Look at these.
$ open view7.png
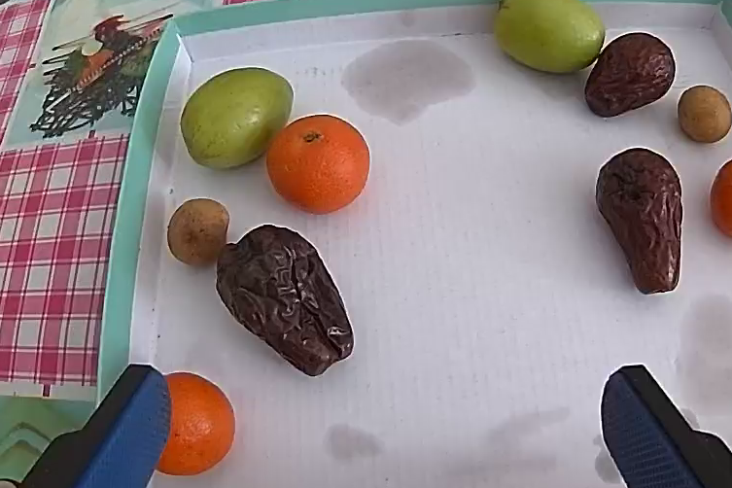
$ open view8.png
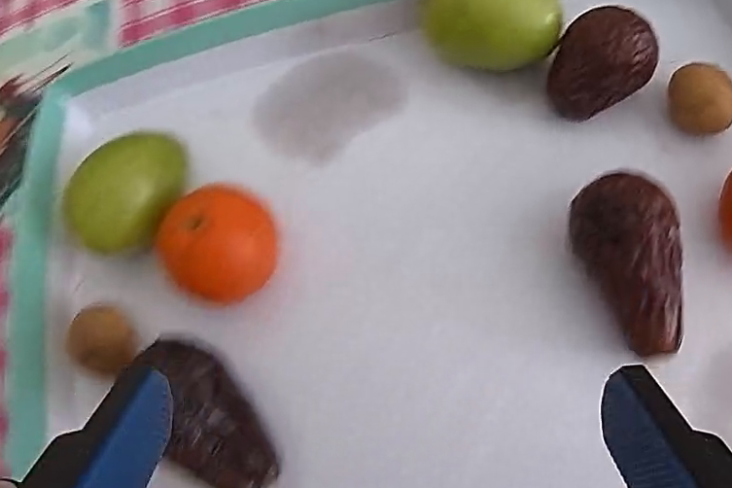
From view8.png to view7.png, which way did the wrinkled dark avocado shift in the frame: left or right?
left

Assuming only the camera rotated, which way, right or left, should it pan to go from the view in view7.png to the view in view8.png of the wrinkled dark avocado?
left

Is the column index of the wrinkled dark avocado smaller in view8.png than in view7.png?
no

